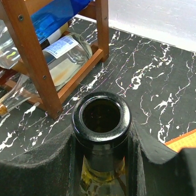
Am I, at my fingertips, closer than 4 inches to the wine bottle at (x=102, y=116)? Write 1 for yes and 0 for no.
1

